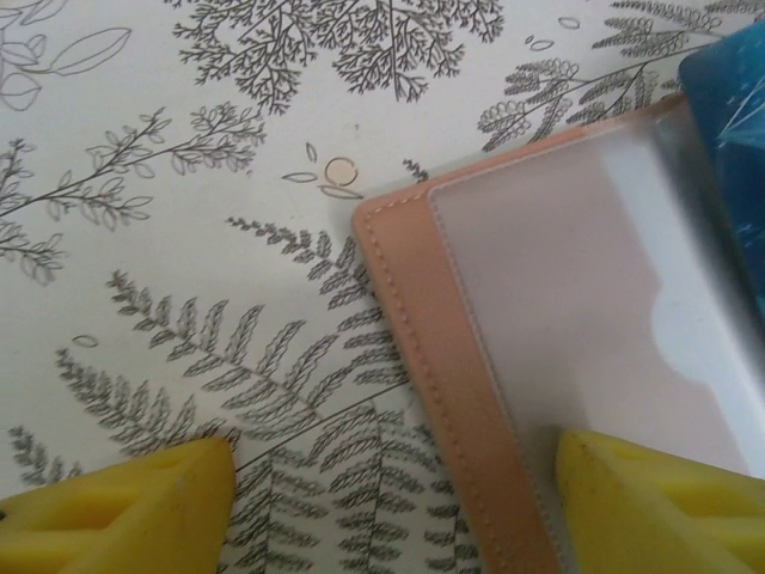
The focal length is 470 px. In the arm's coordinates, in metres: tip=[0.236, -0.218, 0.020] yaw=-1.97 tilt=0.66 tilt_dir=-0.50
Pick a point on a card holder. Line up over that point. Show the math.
Card holder: at (562, 289)
Where the gripper would land: (392, 453)
Offset right in the picture ≈ 0.040 m
Offset up in the picture ≈ 0.035 m
Picture right, in the arm's axes = (cos(yaw), sin(yaw)) = (cos(-1.97), sin(-1.97)) = (-0.389, -0.921)
Picture up, in the arm's axes = (-sin(yaw), cos(yaw)) = (0.921, -0.389)
Move = offset right × picture right + offset up × picture up = 0.040 × (-0.389, -0.921) + 0.035 × (0.921, -0.389) = (0.017, -0.050) m
New position = tip + move = (0.236, -0.218) + (0.017, -0.050) = (0.253, -0.268) m
Length of the move = √(0.017² + (-0.050)²) = 0.053 m
Lined up to begin with (within 0.02 m)? 0.053 ≥ 0.02, so no
